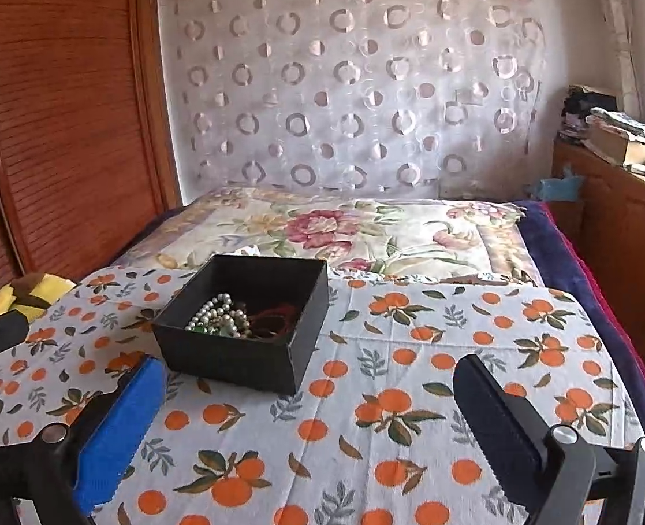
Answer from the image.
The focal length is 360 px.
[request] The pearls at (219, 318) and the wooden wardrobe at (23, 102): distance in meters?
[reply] 0.935
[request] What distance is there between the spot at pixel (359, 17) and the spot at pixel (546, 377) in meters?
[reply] 2.057
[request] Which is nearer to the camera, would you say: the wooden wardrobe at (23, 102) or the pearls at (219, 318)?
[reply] pearls
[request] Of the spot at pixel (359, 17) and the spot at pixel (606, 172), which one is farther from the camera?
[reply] spot at pixel (359, 17)
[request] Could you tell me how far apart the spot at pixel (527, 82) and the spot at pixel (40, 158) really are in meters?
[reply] 2.320
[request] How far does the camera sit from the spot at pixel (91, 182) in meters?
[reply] 0.981
